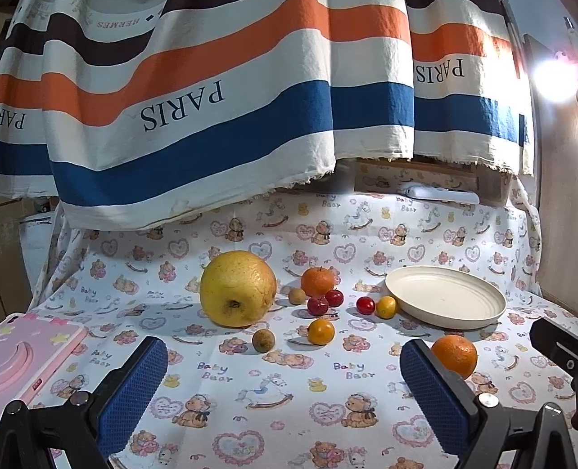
Need depth of the point at (195,144) from the camera. Use cm.
That's 34.4 cm.
Which is more close to camera, the point at (415,408) or the point at (285,184)?
Should be the point at (415,408).
Is the point at (318,424) in excess of 40 cm from the lens? Write 1 for yes and 0 for no.
0
Of the two, the point at (112,176) and the point at (277,268), which is closest to the camera?
That's the point at (112,176).
distance from camera to the point at (268,69)? Use cm.
About 31.1 cm from the camera.
